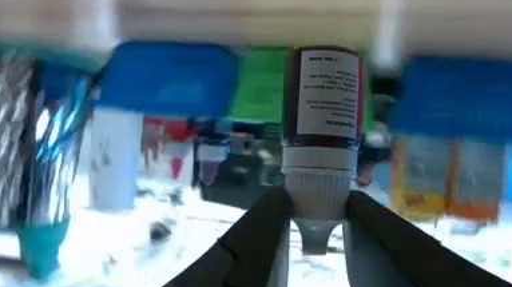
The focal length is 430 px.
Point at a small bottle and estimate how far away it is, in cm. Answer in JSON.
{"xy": [324, 71], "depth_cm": 9.9}
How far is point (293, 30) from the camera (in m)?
0.27
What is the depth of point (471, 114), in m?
0.30
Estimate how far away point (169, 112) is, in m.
0.34
